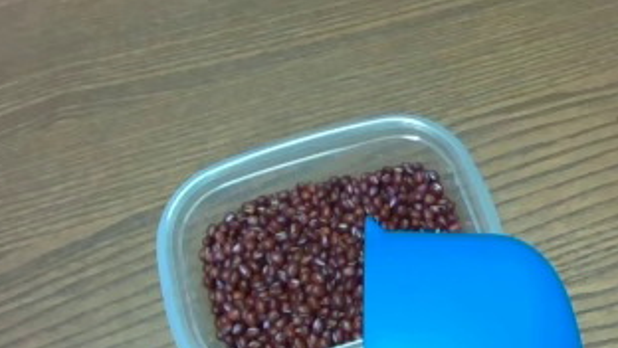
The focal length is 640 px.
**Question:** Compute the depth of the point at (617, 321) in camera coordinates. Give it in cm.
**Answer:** 33.1 centimetres.

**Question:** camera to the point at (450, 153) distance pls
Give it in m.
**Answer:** 0.314 metres.

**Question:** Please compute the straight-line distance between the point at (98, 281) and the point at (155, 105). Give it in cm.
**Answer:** 12.1 centimetres.

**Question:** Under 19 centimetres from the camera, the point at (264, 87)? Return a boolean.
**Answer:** False

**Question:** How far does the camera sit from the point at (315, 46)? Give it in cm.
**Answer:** 44.4 centimetres.

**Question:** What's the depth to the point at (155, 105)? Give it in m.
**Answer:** 0.441 metres.

